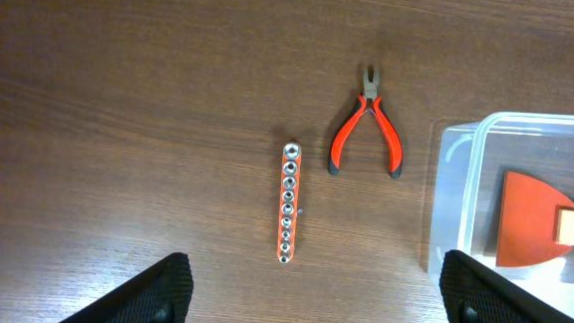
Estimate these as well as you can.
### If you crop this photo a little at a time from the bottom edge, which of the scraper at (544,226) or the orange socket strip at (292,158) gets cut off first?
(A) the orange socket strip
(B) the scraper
(B) the scraper

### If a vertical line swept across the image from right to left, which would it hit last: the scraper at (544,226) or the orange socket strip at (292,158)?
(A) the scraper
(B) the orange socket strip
(B) the orange socket strip

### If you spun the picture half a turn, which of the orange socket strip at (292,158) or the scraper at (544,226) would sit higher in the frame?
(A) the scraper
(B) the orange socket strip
(A) the scraper

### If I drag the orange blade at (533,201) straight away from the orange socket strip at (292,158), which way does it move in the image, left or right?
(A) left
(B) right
(B) right

